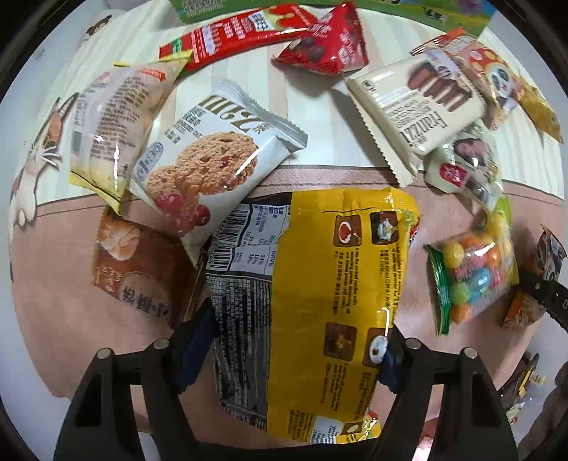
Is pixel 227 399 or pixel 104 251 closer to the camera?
pixel 227 399

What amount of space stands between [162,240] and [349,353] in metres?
0.131

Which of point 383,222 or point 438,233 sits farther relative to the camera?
point 438,233

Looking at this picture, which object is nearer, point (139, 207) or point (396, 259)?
point (396, 259)

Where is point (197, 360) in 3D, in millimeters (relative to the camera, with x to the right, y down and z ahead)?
(-35, 48, 72)

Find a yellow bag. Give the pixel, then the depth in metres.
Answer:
(319, 283), 0.080 metres

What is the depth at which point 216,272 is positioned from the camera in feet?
0.318

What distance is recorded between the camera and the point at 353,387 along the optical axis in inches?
2.59

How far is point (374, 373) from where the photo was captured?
0.211 feet

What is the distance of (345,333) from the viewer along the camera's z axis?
0.235 feet

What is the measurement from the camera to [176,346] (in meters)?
0.067

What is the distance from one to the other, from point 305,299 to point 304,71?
0.549ft

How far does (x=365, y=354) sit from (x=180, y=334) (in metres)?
0.071

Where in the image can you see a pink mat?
(71, 283)

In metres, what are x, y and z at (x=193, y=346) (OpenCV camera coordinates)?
(-0.036, 0.041, 0.071)

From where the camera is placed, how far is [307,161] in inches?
5.53

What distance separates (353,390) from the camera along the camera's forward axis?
0.215 ft

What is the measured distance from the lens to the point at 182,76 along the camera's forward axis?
129 mm

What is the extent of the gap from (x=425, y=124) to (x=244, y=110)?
11.9cm

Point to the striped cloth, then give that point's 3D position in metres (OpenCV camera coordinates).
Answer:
(312, 135), at (0.018, -0.073, 0.139)
